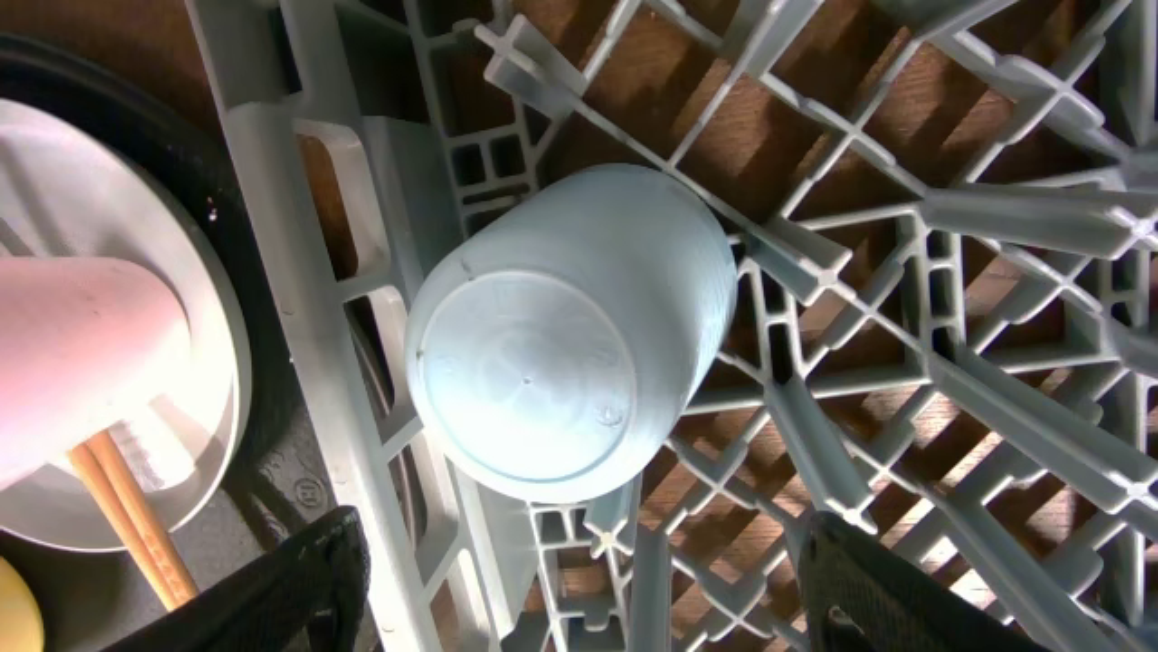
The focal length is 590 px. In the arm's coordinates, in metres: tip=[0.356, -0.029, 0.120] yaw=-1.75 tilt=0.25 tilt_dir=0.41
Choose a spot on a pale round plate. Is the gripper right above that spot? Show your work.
Pale round plate: pixel (85, 207)
Spot straight below the gripper: (588, 481)
Gap right in the picture ≈ -0.215 m
Gap up in the picture ≈ 0.049 m
Picture right, in the arm's axes = (cos(yaw), sin(yaw)) = (cos(-1.75), sin(-1.75)) = (-0.178, -0.984)
Picture up, in the arm's axes = (-sin(yaw), cos(yaw)) = (0.984, -0.178)
Move = gap right · picture right + gap up · picture up = -0.215 · (-0.178, -0.984) + 0.049 · (0.984, -0.178) = (0.086, 0.203) m
Target = tip + move = (0.356, -0.029) + (0.086, 0.203) = (0.442, 0.174) m
Distance to move = √(0.086² + 0.203²) = 0.220 m
Lined up (within 0.02 m)? 0.220 ≥ 0.02, so no
